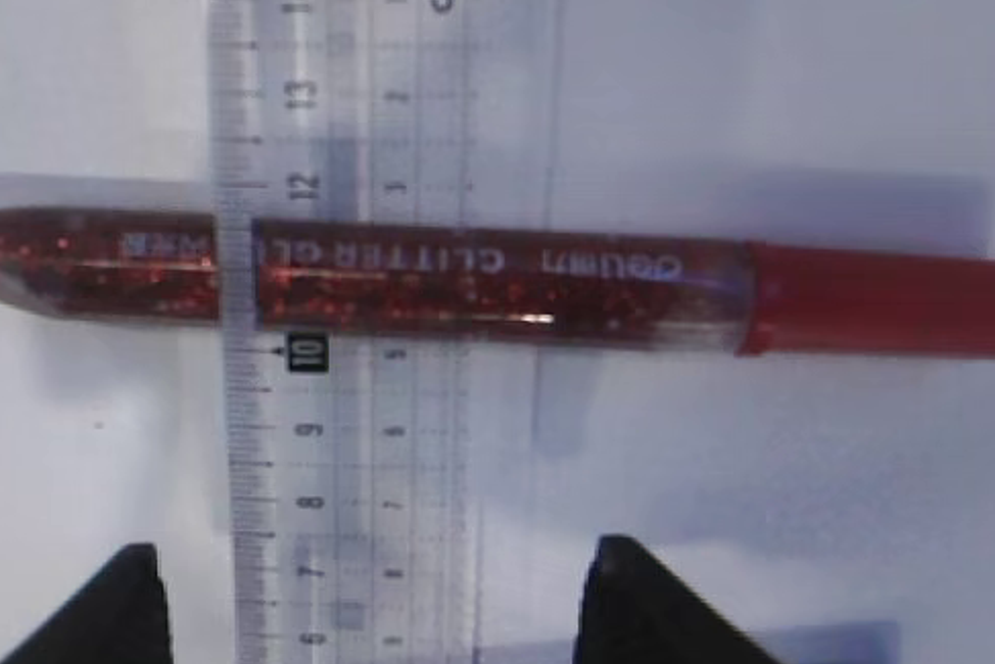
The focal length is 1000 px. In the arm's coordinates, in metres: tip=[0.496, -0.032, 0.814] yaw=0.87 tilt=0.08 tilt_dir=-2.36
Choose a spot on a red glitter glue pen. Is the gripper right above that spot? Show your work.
Red glitter glue pen: at (117, 264)
Where the gripper would land: (376, 492)
Error right in the image: about -0.032 m
Error up in the image: about 0.033 m
Image right, in the arm's axes = (cos(yaw), sin(yaw)) = (cos(0.87), sin(0.87)) = (0.645, 0.764)
Image up, in the arm's axes = (-sin(yaw), cos(yaw)) = (-0.764, 0.645)
Move = error right * image right + error up * image up = -0.032 * (0.645, 0.764) + 0.033 * (-0.764, 0.645) = (-0.046, -0.003) m
New position = tip + move = (0.496, -0.032) + (-0.046, -0.003) = (0.450, -0.035) m
Distance to move = sqrt((-0.046)^2 + (-0.003)^2) = 0.046 m
Lined up (within 0.02 m)? 0.046 >= 0.02, so no
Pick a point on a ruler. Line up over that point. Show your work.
Ruler: at (385, 37)
Where the gripper would land: (376, 492)
Error right in the image: about 0.000 m
Error up in the image: about 0.059 m
Image right, in the arm's axes = (cos(yaw), sin(yaw)) = (cos(0.87), sin(0.87)) = (0.645, 0.764)
Image up, in the arm's axes = (-sin(yaw), cos(yaw)) = (-0.764, 0.645)
Move = error right * image right + error up * image up = 0.000 * (0.645, 0.764) + 0.059 * (-0.764, 0.645) = (-0.045, 0.038) m
New position = tip + move = (0.496, -0.032) + (-0.045, 0.038) = (0.451, 0.006) m
Distance to move = sqrt((-0.045)^2 + 0.038^2) = 0.059 m
Lined up before moving (within 0.02 m)? 0.059 >= 0.02, so no
